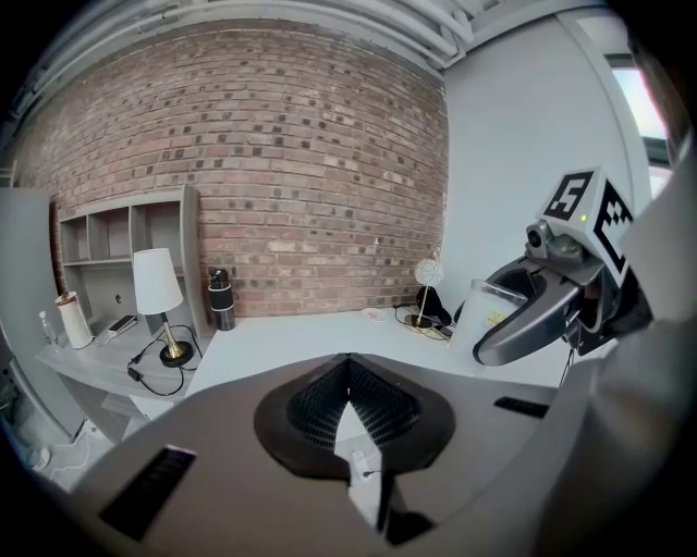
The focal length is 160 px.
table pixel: [293, 337]
